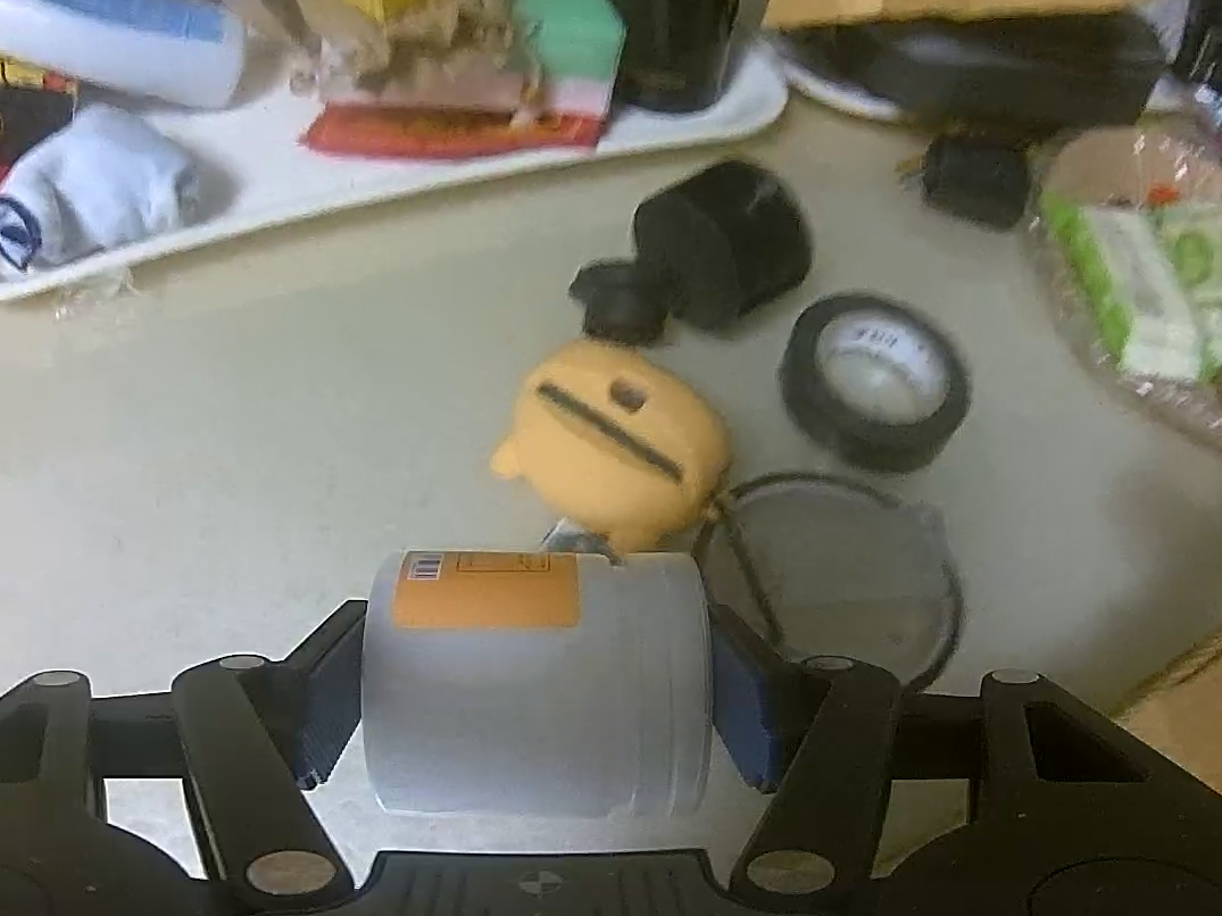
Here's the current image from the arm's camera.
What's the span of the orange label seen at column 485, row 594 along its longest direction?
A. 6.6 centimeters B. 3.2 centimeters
B
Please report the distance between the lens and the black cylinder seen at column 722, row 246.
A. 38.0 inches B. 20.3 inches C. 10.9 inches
C
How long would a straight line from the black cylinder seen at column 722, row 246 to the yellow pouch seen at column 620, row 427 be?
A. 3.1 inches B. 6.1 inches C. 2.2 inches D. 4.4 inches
A
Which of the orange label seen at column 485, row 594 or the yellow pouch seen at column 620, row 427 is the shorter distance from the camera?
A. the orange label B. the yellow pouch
A
